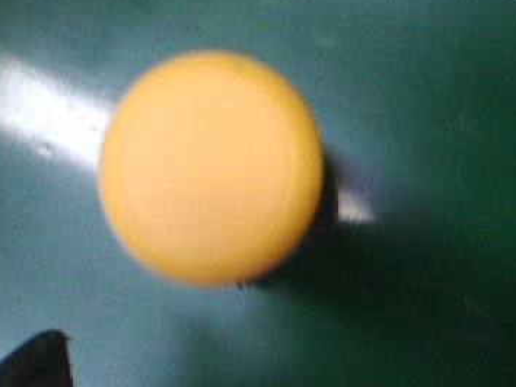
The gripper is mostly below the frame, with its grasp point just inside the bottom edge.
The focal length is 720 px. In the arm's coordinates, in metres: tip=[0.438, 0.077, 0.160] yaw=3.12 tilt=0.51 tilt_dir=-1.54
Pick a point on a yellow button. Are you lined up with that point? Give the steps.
Yellow button: pixel (213, 170)
Spot straight below the gripper: (333, 347)
Gap right in the image ≈ -0.018 m
Gap up in the image ≈ 0.034 m
Image right, in the arm's axes = (cos(yaw), sin(yaw)) = (cos(3.12), sin(3.12)) = (-1.000, 0.022)
Image up, in the arm's axes = (-sin(yaw), cos(yaw)) = (-0.022, -1.000)
Move = gap right · image right + gap up · image up = -0.018 · (-1.000, 0.022) + 0.034 · (-0.022, -1.000) = (0.017, -0.034) m
New position = tip + move = (0.438, 0.077) + (0.017, -0.034) = (0.455, 0.043) m
Length of the move = √(0.017² + (-0.034)²) = 0.038 m
Lined up (within 0.02 m)? 0.038 ≥ 0.02, so no
